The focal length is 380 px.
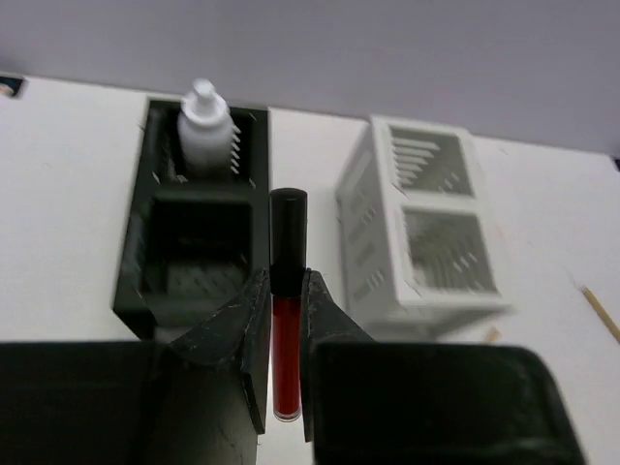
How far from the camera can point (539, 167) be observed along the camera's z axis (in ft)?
1.881

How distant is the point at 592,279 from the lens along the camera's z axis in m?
0.496

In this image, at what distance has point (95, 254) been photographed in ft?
1.271

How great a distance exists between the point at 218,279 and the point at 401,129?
233 mm

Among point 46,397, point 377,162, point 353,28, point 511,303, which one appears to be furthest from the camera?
point 353,28

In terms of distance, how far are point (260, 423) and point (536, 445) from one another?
6.9 centimetres

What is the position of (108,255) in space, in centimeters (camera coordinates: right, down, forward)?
(-20.0, 2.0, 39.0)

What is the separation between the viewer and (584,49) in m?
0.450

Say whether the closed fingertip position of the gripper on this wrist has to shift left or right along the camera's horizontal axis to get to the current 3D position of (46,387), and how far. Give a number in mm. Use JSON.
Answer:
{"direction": "left", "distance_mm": 16}

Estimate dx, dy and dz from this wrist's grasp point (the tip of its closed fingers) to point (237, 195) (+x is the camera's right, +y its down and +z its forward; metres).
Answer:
(-0.046, -0.049, 0.151)

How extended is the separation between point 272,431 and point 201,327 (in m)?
0.302

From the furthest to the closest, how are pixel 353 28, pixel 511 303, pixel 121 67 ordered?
pixel 121 67 → pixel 353 28 → pixel 511 303

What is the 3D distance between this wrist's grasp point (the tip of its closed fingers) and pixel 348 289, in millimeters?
279

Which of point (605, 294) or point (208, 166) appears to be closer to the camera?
point (208, 166)

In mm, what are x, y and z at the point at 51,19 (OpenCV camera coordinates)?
(-273, -235, 410)

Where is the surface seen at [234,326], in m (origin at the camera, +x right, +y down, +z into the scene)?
(-0.016, 0.021, 0.088)

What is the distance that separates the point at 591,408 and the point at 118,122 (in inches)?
25.16

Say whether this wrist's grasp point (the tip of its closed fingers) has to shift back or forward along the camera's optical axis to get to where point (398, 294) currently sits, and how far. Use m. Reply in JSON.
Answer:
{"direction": "forward", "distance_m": 0.140}

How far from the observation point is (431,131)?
376mm

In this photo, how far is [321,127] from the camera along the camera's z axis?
52.5 cm

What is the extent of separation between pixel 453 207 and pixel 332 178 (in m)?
0.187

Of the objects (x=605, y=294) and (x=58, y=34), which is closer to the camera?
(x=58, y=34)

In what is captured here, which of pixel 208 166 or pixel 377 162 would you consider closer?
pixel 208 166

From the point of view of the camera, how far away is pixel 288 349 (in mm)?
136

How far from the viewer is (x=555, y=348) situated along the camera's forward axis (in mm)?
440

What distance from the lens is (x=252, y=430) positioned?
2.96 inches

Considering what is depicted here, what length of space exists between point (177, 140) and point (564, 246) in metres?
0.508
